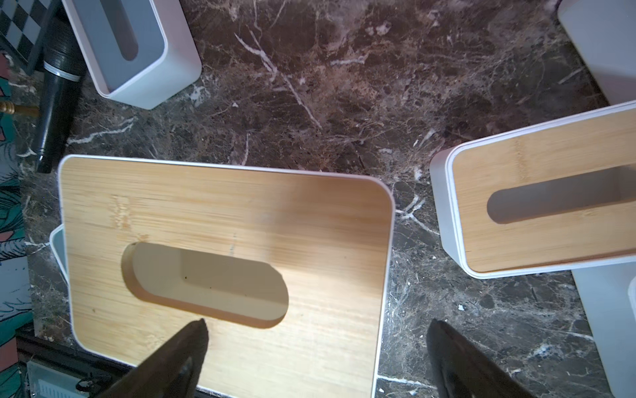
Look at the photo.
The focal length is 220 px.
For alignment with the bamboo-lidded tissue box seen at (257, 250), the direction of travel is left.
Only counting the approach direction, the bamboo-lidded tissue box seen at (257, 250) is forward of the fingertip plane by 3.5cm.
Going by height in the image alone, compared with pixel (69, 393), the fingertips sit higher.
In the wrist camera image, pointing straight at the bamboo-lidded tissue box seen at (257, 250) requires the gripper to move up.
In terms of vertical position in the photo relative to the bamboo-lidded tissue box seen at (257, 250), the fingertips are further down.
